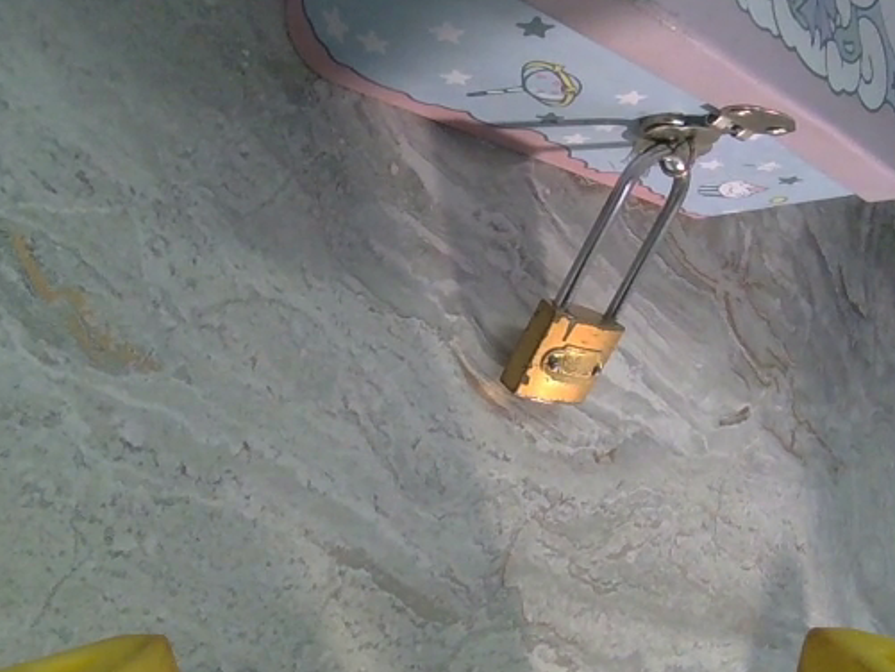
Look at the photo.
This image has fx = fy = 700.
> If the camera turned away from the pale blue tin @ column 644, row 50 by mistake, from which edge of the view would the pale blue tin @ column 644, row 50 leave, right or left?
Right.
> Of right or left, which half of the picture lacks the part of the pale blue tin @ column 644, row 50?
Left.
